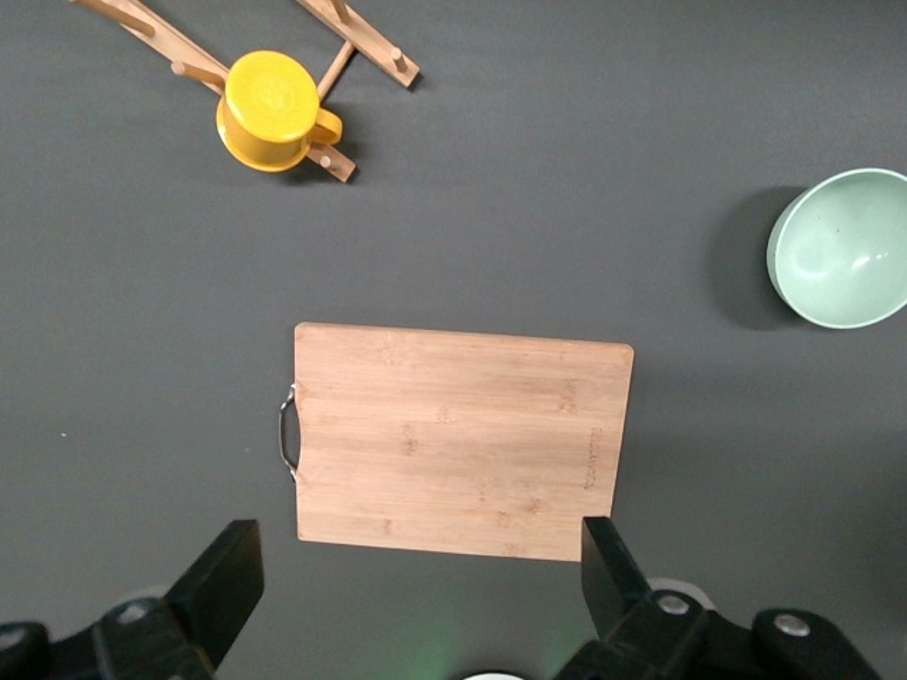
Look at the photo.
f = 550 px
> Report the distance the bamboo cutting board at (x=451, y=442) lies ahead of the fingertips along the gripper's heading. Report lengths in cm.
39.4
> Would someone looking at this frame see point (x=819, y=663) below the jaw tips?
yes
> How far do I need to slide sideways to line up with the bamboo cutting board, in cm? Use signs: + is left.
-0.3
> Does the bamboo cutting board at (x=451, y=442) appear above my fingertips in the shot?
yes
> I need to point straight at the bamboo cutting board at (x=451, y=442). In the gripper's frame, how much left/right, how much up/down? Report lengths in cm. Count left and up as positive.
(-0.3, -7.1)
